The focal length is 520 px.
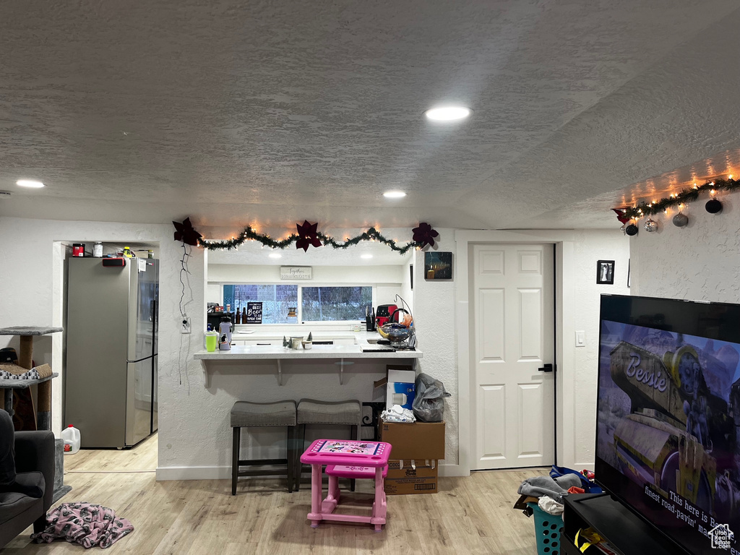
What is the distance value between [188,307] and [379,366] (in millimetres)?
1650

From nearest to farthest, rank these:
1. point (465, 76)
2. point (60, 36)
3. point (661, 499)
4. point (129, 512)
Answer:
point (60, 36) < point (465, 76) < point (661, 499) < point (129, 512)

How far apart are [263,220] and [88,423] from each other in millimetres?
2685

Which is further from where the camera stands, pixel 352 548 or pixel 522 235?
pixel 522 235

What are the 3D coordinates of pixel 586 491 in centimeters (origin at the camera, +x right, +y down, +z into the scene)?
(119, 118, 284)

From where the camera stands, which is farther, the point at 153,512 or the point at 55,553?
the point at 153,512

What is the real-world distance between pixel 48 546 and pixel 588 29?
379 centimetres

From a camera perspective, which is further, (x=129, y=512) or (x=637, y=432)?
(x=129, y=512)

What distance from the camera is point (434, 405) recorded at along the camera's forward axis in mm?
3971

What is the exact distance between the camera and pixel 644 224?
3051 millimetres

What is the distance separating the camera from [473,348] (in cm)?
440

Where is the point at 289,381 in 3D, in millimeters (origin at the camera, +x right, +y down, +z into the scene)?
(-673, 866, 4312)

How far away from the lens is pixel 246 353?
4078mm

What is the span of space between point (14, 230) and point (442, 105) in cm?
398

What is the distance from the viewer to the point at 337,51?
4.16 feet

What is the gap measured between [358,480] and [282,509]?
30.4 inches

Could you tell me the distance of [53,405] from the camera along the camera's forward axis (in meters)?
4.41

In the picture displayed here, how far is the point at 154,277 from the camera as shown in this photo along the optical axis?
5.39 metres

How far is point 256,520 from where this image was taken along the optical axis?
3469 mm

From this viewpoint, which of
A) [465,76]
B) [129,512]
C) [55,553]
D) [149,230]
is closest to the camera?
[465,76]

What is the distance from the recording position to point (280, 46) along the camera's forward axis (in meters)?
1.23

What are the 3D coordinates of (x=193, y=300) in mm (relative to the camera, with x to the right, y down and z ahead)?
(-1448, 192, 4230)

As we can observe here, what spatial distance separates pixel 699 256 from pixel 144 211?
3755 millimetres
